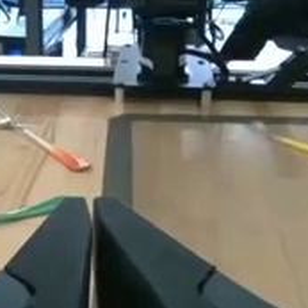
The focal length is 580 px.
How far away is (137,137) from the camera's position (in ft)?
2.058

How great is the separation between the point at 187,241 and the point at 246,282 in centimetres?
5.8

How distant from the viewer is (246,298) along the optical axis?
71 mm

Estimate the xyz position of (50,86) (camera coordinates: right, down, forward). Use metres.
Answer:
(-0.138, -0.090, 0.754)

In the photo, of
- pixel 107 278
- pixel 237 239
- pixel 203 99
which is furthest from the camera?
pixel 203 99

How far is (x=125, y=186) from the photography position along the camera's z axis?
20.70 inches

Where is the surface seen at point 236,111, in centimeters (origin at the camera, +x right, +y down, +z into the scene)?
(9.3, -5.2, 71.5)

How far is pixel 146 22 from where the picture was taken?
724 mm

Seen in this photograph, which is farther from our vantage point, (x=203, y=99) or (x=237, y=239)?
(x=203, y=99)

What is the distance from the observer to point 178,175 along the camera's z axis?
0.551 metres

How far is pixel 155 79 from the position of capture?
2.420 ft

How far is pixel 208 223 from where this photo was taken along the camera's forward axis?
1.562 ft

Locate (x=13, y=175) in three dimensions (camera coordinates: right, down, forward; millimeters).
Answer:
(-133, 20, 532)

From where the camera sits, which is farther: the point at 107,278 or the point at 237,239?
the point at 237,239

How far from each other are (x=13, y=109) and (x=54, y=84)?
0.081 metres

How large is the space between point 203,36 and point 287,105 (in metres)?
0.131

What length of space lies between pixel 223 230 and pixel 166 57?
32.5cm

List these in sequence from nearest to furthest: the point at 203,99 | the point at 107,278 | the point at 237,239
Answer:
the point at 107,278
the point at 237,239
the point at 203,99

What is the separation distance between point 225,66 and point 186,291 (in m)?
0.707

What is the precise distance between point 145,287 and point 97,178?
1.519 feet

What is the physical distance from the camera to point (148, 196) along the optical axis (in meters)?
0.511

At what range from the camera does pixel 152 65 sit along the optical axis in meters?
0.741
